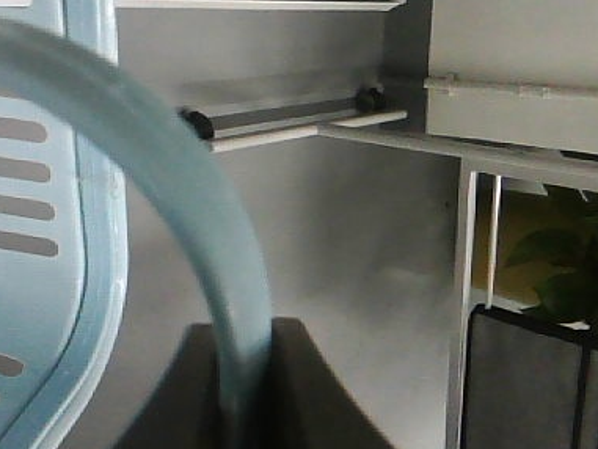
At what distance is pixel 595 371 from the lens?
4.034 ft

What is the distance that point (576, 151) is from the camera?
154.5 centimetres

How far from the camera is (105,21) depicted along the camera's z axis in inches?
9.99

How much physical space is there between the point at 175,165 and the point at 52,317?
0.784ft

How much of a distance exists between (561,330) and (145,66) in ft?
2.608

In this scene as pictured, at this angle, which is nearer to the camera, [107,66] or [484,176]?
[107,66]

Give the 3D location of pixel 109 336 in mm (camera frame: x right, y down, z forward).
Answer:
(-78, 46, 312)

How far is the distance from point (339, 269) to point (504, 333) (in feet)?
1.839

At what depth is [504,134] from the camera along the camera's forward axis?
162.9 cm

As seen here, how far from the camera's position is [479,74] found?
162.8cm

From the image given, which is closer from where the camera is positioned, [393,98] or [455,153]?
[455,153]

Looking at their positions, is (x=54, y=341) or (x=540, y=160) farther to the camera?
(x=540, y=160)

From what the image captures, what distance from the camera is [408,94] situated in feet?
5.735

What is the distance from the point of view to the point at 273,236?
1.599 meters

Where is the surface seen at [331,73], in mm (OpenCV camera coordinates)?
(70, -324, 1629)

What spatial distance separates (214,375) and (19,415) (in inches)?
8.44

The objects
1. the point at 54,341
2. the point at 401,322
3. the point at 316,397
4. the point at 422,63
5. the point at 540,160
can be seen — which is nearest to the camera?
the point at 316,397

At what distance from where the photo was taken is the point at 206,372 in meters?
0.096

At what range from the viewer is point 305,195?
5.426 feet

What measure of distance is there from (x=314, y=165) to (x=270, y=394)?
1.566 m

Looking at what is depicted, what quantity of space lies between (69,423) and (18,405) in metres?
0.021

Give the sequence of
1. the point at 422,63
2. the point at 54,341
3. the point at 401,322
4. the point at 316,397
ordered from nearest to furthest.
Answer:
the point at 316,397, the point at 54,341, the point at 422,63, the point at 401,322

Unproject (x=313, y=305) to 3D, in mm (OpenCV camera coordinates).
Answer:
(31, 182, 1754)
